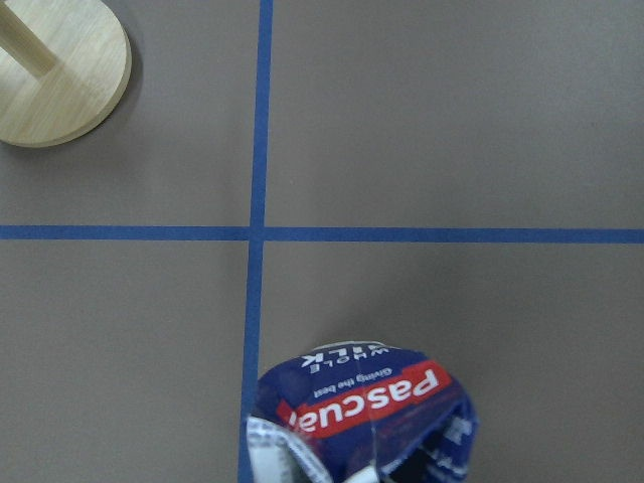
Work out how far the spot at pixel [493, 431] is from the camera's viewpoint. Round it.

0.29 meters

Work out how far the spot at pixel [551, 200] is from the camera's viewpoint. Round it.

0.32 meters

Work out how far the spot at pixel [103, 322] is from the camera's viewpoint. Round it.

0.31 meters

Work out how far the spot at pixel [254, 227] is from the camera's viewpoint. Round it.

0.32 meters

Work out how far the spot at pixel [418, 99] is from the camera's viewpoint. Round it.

0.34 meters

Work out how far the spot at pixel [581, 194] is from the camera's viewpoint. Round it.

0.32 meters

